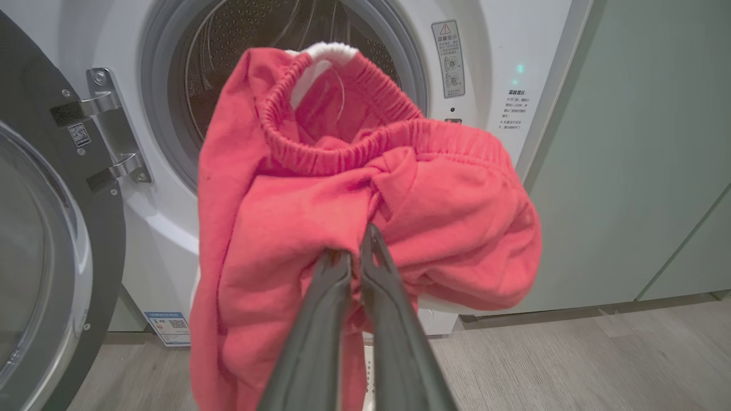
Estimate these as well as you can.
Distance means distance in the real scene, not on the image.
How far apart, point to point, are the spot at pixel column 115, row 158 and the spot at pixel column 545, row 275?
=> 712 mm.
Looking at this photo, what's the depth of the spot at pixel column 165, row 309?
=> 501 mm.
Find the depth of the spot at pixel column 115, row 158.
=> 317 mm.
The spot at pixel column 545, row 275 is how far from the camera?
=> 539 mm.
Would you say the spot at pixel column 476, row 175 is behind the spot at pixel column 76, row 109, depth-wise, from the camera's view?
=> Nope.
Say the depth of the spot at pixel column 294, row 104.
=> 115 mm.
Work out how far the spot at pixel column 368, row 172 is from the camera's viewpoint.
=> 97 mm.
